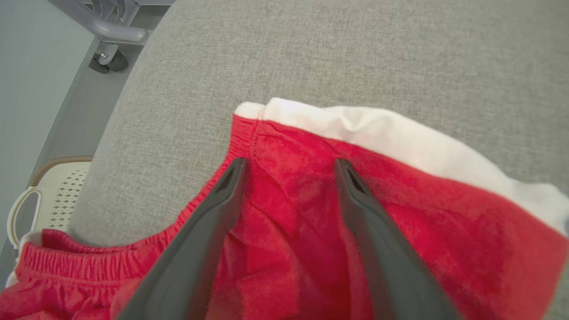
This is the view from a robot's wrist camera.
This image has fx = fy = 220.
Depth-wise, of the spot at pixel (505, 17) and the spot at pixel (71, 82), the nearer is the spot at pixel (505, 17).
Relative to the camera, the spot at pixel (443, 16) sits at a depth of 5.0 inches.
The spot at pixel (450, 67) is at a depth of 4.5 inches.
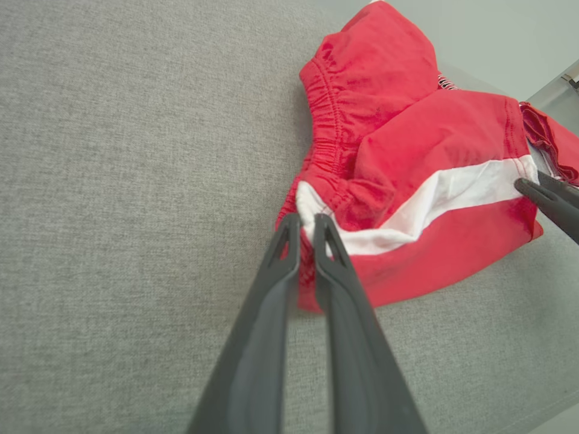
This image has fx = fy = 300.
Depth-wise, of the spot at pixel (273, 170) and the spot at pixel (491, 183), the nearer is the spot at pixel (273, 170).
Relative to the camera, the spot at pixel (53, 131) sits at a depth of 5.6 inches.
The spot at pixel (93, 37) is at a depth of 7.0 inches.
